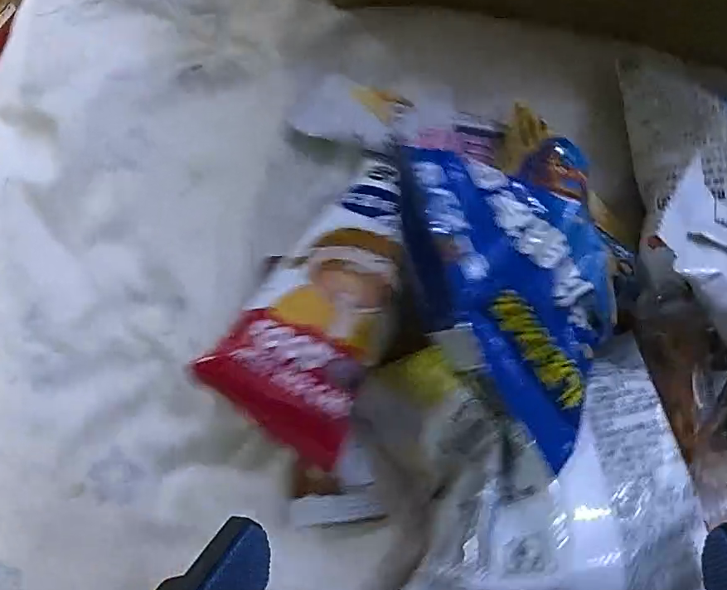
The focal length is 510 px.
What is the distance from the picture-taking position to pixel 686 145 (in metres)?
0.150

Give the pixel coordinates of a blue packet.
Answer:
(506, 278)

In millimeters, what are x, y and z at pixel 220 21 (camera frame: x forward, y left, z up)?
(211, 74, 129)

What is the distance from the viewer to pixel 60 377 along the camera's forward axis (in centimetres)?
17.9

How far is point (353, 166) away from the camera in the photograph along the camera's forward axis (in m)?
0.186

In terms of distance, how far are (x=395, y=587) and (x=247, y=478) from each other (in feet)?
0.203

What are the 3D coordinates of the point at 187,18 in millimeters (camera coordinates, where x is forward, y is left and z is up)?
(214, 92, 135)

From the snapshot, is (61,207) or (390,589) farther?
(61,207)

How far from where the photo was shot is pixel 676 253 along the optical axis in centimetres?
12.6

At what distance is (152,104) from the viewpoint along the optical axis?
201 mm

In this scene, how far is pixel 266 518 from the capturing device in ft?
0.527

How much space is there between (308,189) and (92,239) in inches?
3.65

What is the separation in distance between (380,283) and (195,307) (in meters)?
0.073

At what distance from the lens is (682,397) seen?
13.9 centimetres

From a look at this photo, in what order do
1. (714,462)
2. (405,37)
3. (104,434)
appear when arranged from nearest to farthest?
(714,462) < (104,434) < (405,37)

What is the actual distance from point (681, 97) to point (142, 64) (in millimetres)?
230

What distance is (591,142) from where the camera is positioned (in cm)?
18.5

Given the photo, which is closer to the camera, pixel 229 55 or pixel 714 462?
pixel 714 462
